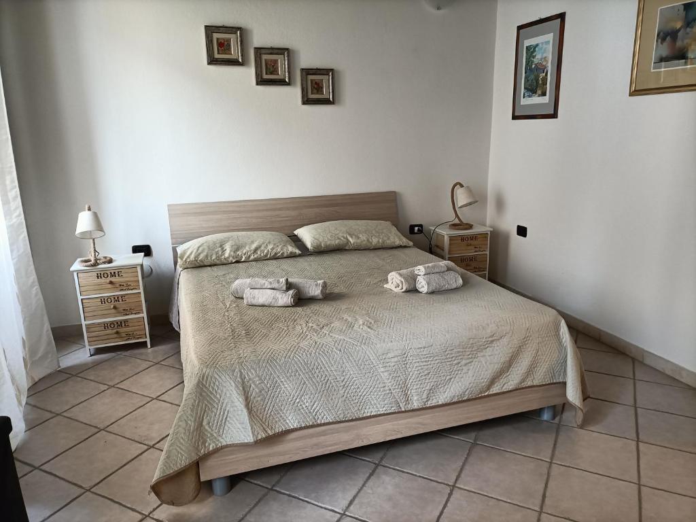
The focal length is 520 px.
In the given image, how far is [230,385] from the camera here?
6.33 ft

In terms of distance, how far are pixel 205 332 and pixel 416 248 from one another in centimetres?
202

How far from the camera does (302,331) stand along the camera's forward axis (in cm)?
219

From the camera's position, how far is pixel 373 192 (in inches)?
161

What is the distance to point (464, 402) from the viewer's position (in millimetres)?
2264

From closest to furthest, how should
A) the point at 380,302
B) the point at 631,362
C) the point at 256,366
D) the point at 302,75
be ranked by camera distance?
the point at 256,366, the point at 380,302, the point at 631,362, the point at 302,75

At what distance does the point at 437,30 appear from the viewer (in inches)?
157

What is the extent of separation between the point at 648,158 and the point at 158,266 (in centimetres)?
323

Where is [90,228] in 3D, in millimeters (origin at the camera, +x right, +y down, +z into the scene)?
(-1575, -198, 3170)

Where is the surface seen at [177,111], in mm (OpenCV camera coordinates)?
(-1174, -1025, 3557)

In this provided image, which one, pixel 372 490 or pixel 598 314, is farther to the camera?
pixel 598 314

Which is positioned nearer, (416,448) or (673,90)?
(416,448)

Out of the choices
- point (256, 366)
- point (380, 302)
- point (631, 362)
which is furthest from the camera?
point (631, 362)

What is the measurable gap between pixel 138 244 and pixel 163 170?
1.80 ft

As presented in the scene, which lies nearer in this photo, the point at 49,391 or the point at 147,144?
the point at 49,391

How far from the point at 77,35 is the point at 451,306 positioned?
289 centimetres

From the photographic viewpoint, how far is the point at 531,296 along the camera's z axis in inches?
159

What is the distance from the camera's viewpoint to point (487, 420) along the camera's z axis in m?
2.52

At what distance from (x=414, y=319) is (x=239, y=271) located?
1.29 metres

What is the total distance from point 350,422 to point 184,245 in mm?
1858

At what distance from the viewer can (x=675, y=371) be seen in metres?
2.90

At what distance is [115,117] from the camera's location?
3463mm

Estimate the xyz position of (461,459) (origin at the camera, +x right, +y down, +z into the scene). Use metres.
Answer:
(0.49, 0.85, 2.23)
